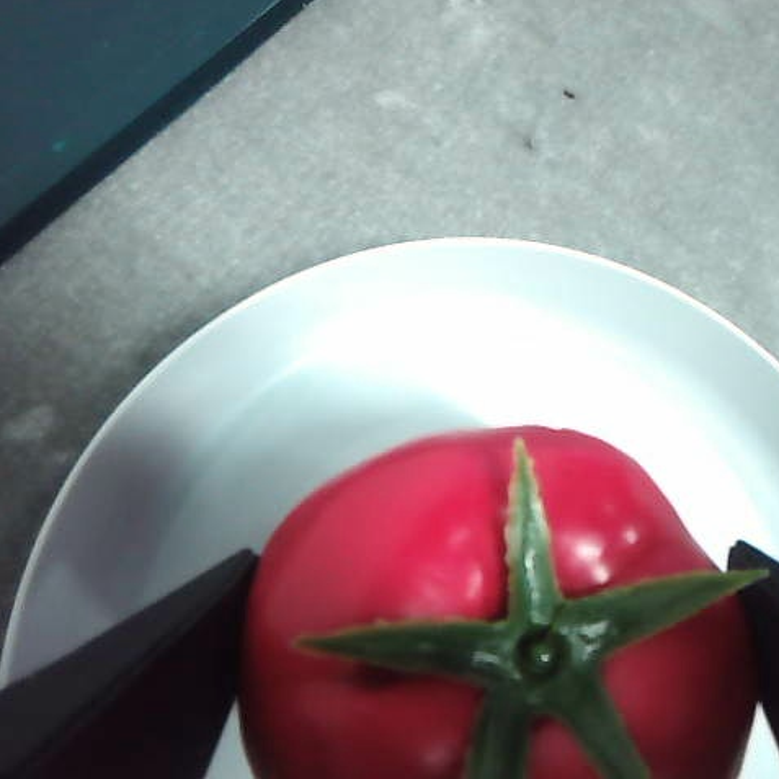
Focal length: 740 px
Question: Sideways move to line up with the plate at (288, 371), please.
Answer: It comes to 1.9 inches to the left.

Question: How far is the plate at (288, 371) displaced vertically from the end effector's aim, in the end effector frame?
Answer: Nudge it 0.6 inches up.

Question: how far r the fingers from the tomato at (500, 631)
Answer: About 1.0 inches straight-line.

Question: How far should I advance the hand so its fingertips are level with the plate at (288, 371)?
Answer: 2.3 inches.

